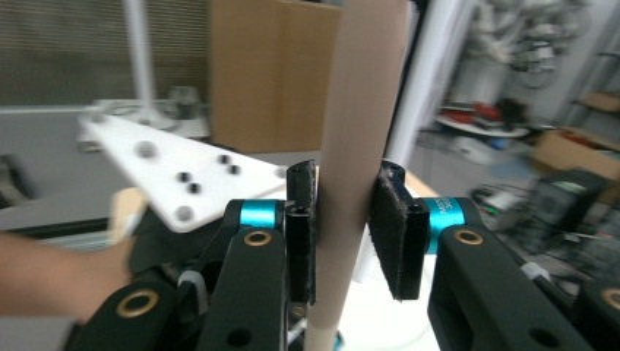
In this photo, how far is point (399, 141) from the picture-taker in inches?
11.94

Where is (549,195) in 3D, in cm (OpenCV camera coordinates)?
(106.8, 9.0, 140.7)

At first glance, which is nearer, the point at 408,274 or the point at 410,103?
the point at 408,274

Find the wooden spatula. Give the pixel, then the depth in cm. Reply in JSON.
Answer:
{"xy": [354, 146], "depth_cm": 8.3}

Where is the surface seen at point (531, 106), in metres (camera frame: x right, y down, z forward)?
(2.046, -0.637, 2.910)

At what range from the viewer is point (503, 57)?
262.3 centimetres

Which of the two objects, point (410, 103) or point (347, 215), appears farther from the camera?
point (410, 103)

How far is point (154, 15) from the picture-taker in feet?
6.52

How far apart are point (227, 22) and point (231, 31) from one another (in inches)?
1.70

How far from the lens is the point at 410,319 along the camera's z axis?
1.208 ft

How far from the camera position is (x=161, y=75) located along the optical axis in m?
2.18

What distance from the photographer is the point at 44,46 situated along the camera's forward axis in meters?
1.82

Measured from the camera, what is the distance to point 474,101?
284.0cm

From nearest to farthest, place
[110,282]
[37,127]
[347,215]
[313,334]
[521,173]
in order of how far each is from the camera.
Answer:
[347,215], [313,334], [110,282], [37,127], [521,173]

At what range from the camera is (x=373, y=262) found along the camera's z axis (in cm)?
43.9

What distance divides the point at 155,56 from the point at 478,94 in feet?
8.61

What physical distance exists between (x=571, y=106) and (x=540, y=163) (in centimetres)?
78.9

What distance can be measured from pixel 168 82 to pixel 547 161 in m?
2.75
